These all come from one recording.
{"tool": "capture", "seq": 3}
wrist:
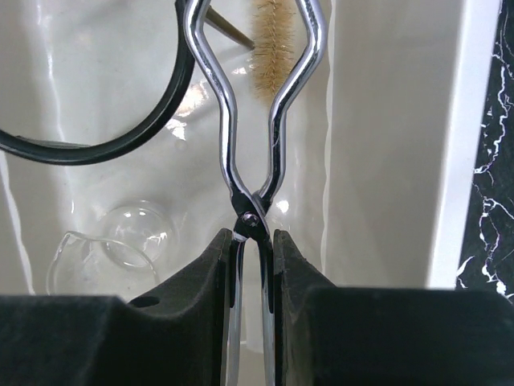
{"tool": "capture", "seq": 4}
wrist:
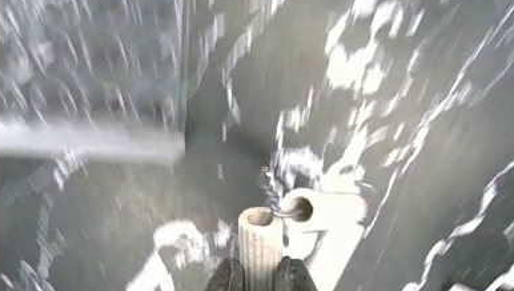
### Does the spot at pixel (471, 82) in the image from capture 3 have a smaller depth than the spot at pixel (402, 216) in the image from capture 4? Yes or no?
yes

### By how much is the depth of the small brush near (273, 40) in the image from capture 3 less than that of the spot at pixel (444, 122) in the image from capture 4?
4.5 centimetres

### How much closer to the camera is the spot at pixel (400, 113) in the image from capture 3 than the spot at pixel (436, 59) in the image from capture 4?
13.3 centimetres

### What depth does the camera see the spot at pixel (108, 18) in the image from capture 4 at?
25.3 centimetres

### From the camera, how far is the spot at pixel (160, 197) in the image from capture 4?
26.4 centimetres

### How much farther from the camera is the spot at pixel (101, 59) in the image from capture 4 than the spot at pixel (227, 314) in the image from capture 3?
15.3 centimetres

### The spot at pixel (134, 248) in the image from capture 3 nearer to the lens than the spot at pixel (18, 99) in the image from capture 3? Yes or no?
no

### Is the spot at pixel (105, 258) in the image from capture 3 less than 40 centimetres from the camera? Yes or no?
yes

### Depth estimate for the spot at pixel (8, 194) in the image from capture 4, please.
26.4 centimetres

